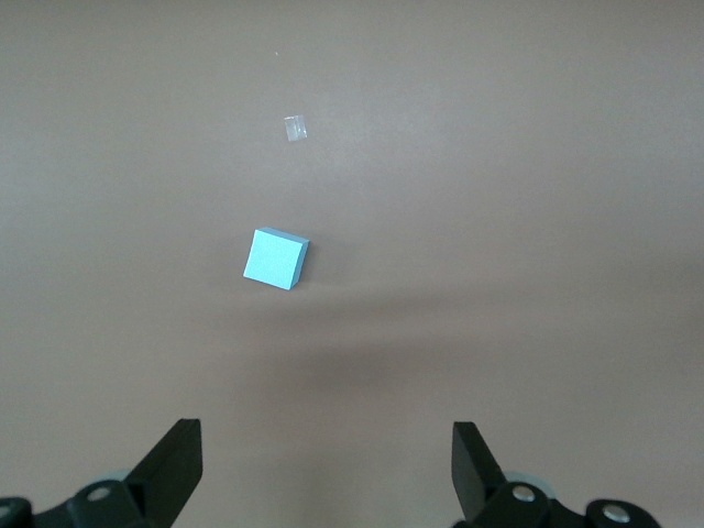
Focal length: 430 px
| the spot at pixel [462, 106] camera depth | 54.5 cm |
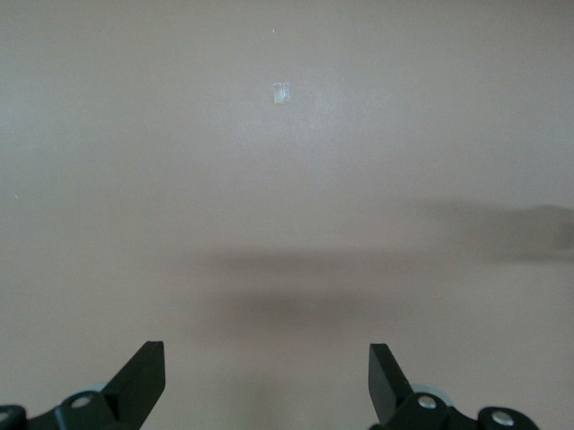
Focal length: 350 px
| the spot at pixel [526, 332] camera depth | 57.9 cm |
